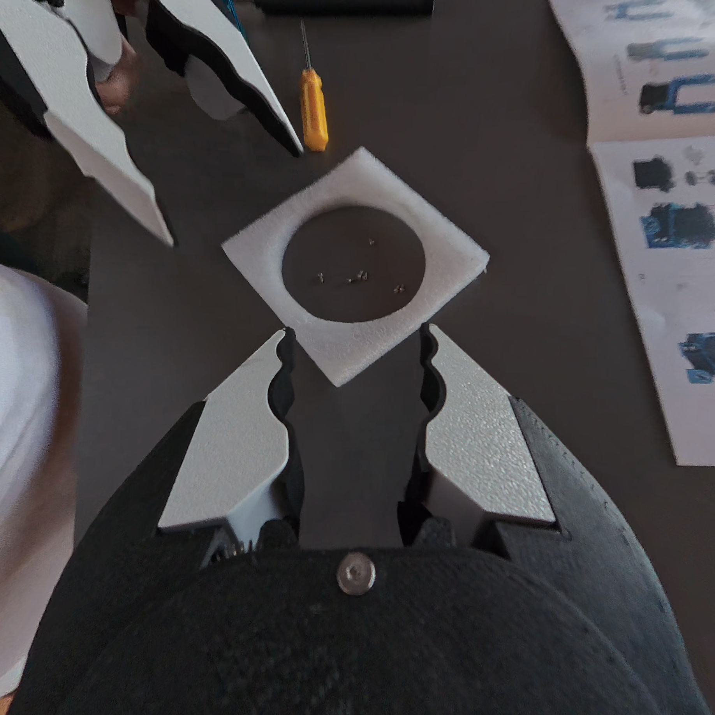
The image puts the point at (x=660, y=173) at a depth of 20.1 centimetres.
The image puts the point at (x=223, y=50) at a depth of 17.1 centimetres.
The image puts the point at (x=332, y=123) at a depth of 24.1 centimetres.
